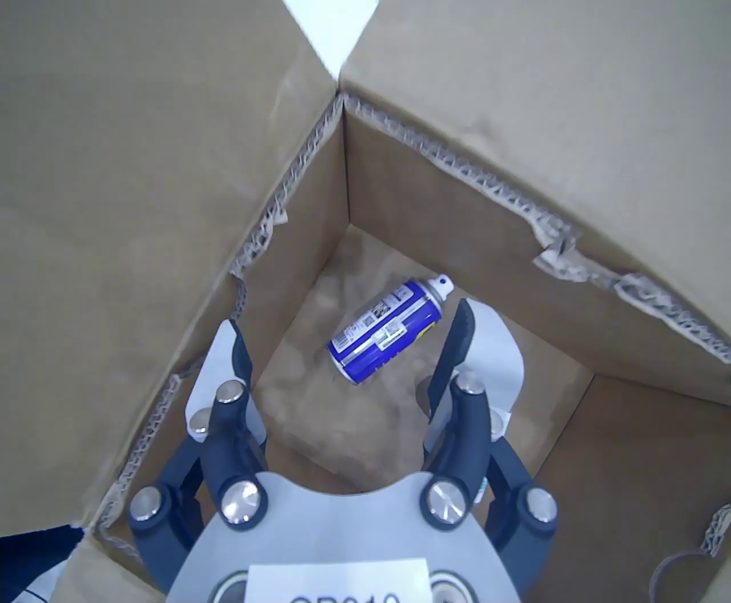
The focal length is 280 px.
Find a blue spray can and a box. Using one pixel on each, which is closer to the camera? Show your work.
Blue spray can: at (407, 313), depth ≈ 22.3 cm
Box: at (189, 170), depth ≈ 8.9 cm
Comparison: 8.9 < 22.3
Closer: box
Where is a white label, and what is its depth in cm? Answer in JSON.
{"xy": [402, 581], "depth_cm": 4.6}
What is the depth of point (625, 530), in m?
0.176
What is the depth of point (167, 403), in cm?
12.8
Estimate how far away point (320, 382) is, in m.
0.273
